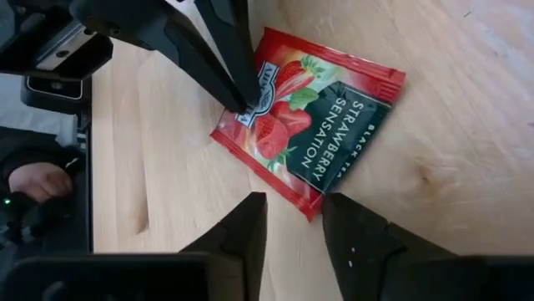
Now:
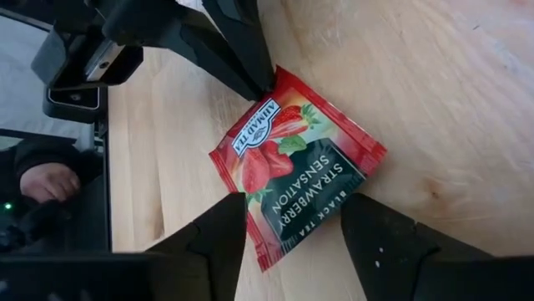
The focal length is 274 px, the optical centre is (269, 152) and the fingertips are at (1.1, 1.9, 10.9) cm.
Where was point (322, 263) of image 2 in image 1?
[310, 250]
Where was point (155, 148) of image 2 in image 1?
[141, 139]
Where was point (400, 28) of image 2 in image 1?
[392, 15]
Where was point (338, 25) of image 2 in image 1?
[331, 12]
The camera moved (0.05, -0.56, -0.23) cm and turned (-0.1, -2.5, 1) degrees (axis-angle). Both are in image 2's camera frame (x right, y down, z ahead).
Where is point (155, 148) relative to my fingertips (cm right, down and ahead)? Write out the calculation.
Same point in image 1: (141, 139)
Lens distortion: small
With the camera's turn undone = (141, 139) rotated by (0.1, 2.5, -1) degrees = (155, 141)
Parallax in y = 141 - 148 = -7 px, too small to triangulate
Depth: about 19.8 cm
Right of the camera = (x - centre x) * depth / focal length = (155 - 269) * 19.8 / 274 = -8.2 cm
Down from the camera = (y - centre y) * depth / focal length = (148 - 152) * 19.8 / 274 = -0.3 cm
Offset = (right, down, depth) - fingertips = (-8.2, -0.3, 19.8) - (1.1, 1.9, 10.9) = (-9.3, -2.2, 8.9) cm
Between the fingers? no
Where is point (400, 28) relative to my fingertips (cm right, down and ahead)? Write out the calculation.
Same point in image 1: (392, 15)
Lens distortion: small
With the camera's turn undone = (392, 15) rotated by (0.1, 2.5, -1) degrees = (404, 9)
Parallax in y = 9 - 28 = -19 px
Pixels from centre = 9 - 152 = -143 px
Depth = (focal length * move down - pixels from centre * move ahead) / parallax = (274 * (-0.56) - (-143) * (-0.23)) / (-19) = (-153.44 - 32.89) / (-19) = -186.33 / (-19) = 9.8 cm
Right of the camera = (x - centre x) * depth / focal length = (400 - 269) * 9.8 / 274 = 4.7 cm
Down from the camera = (y - centre y) * depth / focal length = (28 - 152) * 9.8 / 274 = -4.4 cm
Offset = (right, down, depth) - fingertips = (4.7, -4.4, 9.8) - (1.1, 1.9, 10.9) = (3.6, -6.3, -1.1) cm
Between the fingers? no
